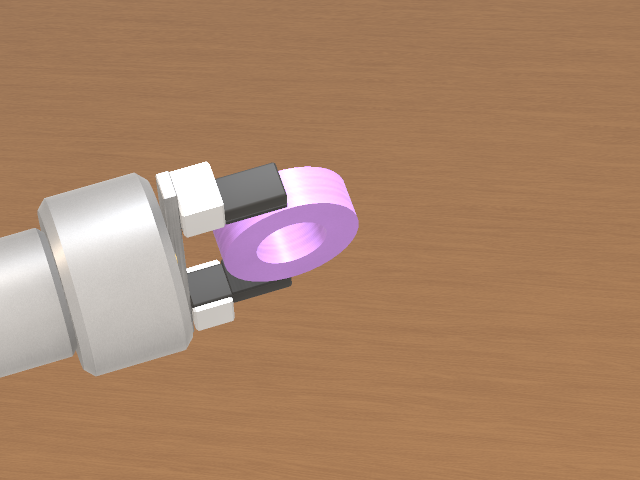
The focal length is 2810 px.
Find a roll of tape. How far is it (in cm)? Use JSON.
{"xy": [292, 229], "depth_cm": 124.0}
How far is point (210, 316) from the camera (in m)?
1.250
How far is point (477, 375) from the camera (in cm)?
302.8
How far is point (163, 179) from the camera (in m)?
1.164
